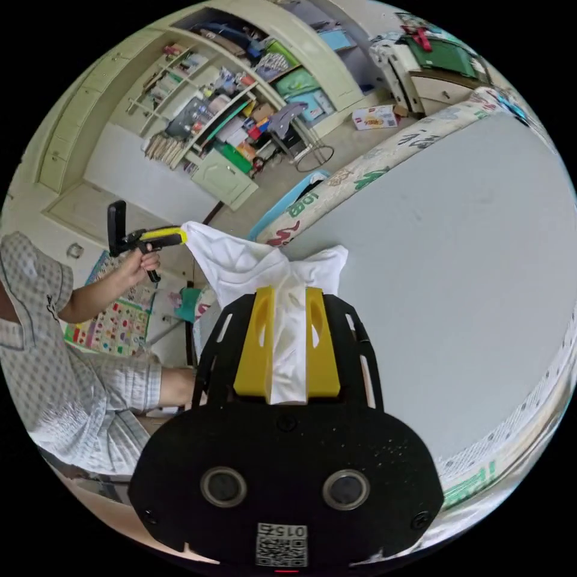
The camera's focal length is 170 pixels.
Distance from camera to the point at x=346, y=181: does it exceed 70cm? Nope.
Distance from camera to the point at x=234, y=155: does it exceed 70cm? Yep.
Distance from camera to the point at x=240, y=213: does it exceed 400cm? Nope.
